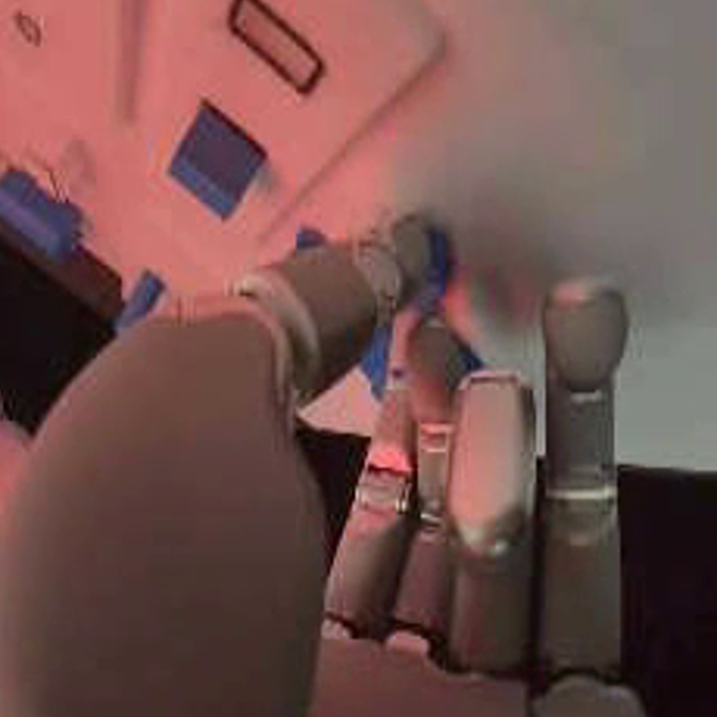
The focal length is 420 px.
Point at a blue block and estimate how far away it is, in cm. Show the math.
Position in the image: (216, 157)
Opposite edges: (185, 138), (247, 185)
Apparent size = √((247 - 185)² + (185 - 138)²) = 78 px
True size ≈ 2.0 cm
Distance = focal length × true size / apparent size = 420 × 2.0 / 78 = 10.8 cm
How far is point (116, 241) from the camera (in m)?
0.270
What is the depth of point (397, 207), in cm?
11.9
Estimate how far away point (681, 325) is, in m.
0.087
